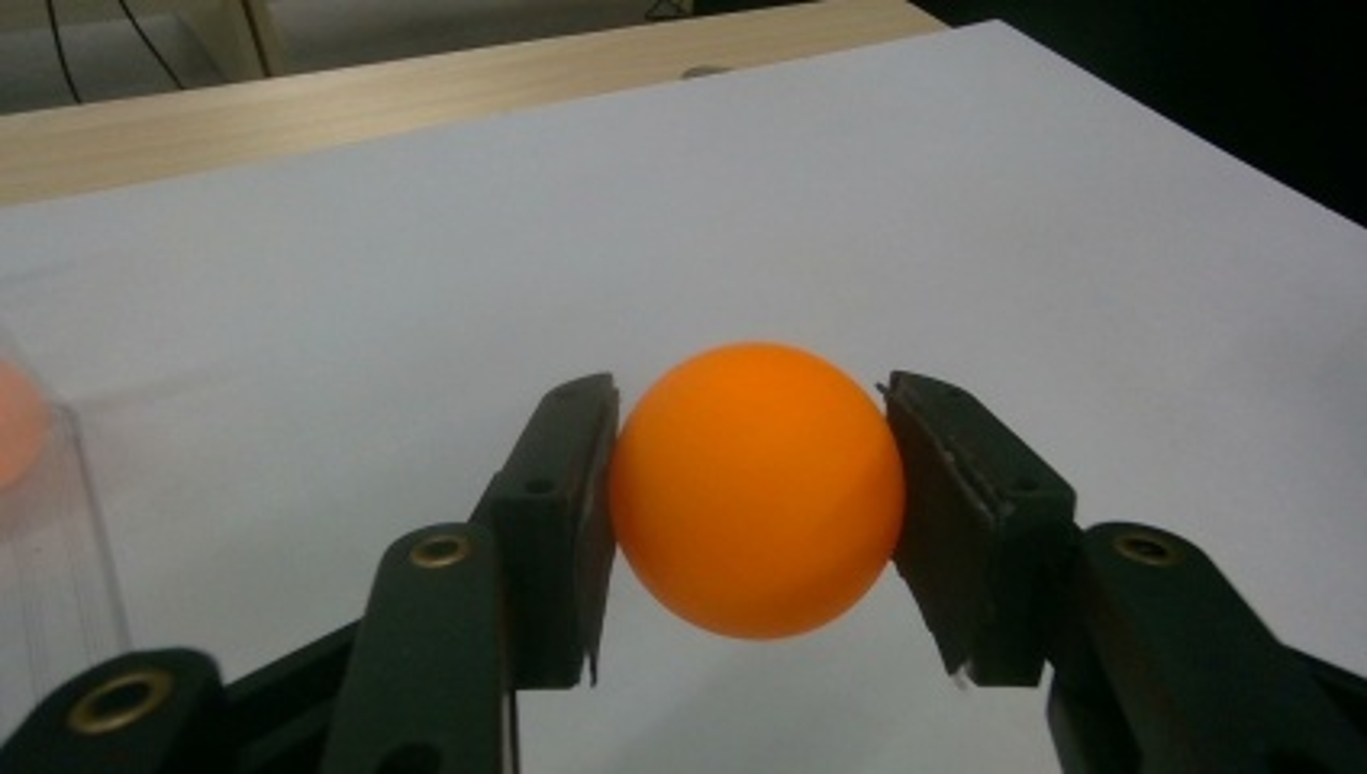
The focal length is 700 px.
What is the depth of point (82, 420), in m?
0.200
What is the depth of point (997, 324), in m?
0.296
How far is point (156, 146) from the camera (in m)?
0.311
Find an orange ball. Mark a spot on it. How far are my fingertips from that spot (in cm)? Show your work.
Where the fingertips would meet: pixel (743, 433), depth ≈ 11.4 cm
Orange ball: pixel (756, 491), depth ≈ 7.5 cm
Ahead = object depth − fingertip depth = 7.5 − 11.4 = -3.9 cm
Right of the fingertips ≈ -0.2 cm
Down from the fingertips ≈ 0.4 cm
Straight-line distance = √(ahead² + right² + down²) = √((-3.9)² + (-0.2)² + 0.4²) = 3.9 cm
